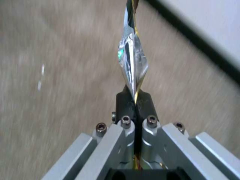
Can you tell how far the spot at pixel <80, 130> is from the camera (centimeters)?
25.5 cm
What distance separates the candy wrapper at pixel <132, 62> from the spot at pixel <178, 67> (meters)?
0.388 m
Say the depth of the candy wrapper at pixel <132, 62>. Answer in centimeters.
11.8 cm
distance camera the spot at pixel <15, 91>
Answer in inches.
9.9 in
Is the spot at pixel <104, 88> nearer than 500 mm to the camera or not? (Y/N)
Y
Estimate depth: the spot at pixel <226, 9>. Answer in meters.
0.391 m
